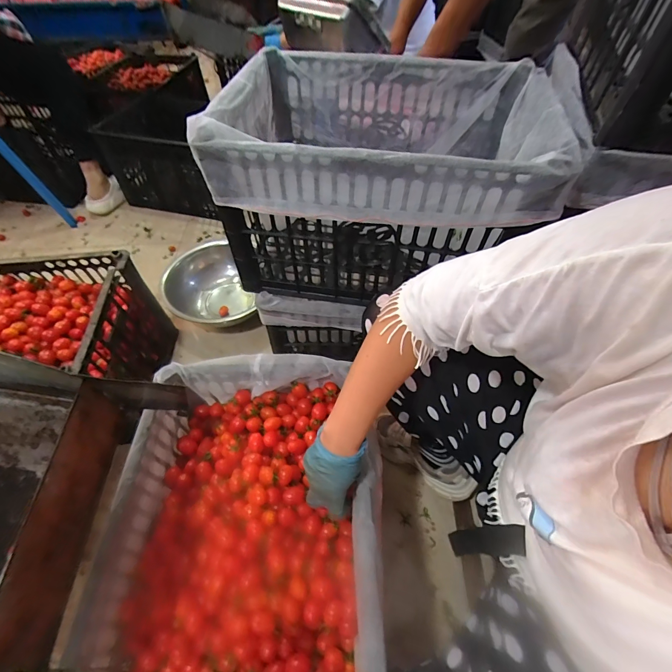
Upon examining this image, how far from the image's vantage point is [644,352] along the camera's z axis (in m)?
0.207

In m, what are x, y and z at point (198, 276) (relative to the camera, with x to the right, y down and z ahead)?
(-0.396, -0.171, 0.971)

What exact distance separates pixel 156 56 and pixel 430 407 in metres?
2.076

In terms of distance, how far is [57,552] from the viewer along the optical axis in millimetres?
328

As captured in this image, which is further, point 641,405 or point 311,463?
point 311,463

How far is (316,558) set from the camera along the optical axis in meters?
0.458

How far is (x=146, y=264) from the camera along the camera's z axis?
1.165m

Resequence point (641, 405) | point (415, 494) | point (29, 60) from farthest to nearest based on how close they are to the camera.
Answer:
point (29, 60), point (415, 494), point (641, 405)

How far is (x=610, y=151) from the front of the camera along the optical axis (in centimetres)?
42.4

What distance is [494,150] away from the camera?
0.693 meters

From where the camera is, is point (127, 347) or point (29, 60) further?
point (29, 60)

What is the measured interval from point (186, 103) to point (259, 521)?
1.479 m

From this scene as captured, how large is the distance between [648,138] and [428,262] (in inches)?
11.63

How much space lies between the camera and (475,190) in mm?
428

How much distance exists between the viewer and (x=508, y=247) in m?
0.298

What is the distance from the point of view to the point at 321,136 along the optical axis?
28.40 inches

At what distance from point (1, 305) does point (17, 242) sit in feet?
2.424

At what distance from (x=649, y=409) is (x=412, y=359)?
221 millimetres

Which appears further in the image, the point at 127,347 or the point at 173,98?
the point at 173,98

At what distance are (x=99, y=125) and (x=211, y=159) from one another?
4.206 feet

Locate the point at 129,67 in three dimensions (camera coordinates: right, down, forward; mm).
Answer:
(-915, -1191, 1499)

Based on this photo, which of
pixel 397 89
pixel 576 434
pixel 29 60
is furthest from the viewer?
pixel 29 60

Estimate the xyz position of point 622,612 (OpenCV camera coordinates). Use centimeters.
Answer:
(16.5, 15.9, 19.4)
